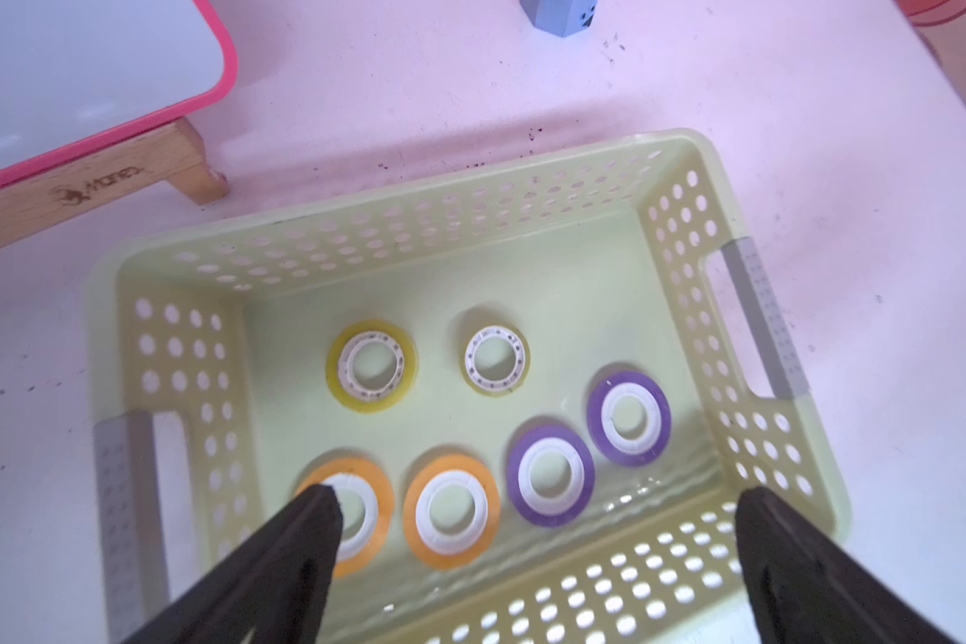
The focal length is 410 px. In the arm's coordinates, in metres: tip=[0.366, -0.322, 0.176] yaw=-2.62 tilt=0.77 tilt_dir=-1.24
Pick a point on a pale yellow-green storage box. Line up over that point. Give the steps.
Pale yellow-green storage box: pixel (569, 243)
Where the gripper would land: (494, 446)
Offset right in the picture: about 0.049 m
Offset up in the picture: about 0.125 m
Picture right, in the arm's axes = (cos(yaw), sin(yaw)) = (cos(-2.62), sin(-2.62)) = (-0.867, -0.498)
Picture up, in the arm's axes = (-sin(yaw), cos(yaw)) = (0.498, -0.867)
Move = offset right * picture right + offset up * picture up = 0.049 * (-0.867, -0.498) + 0.125 * (0.498, -0.867) = (0.020, -0.133) m
Goal = tip + move = (0.366, -0.322) + (0.020, -0.133) = (0.386, -0.455) m
Length of the move = sqrt(0.020^2 + (-0.133)^2) = 0.134 m
Lined up before the move (within 0.02 m)? 0.134 >= 0.02, so no
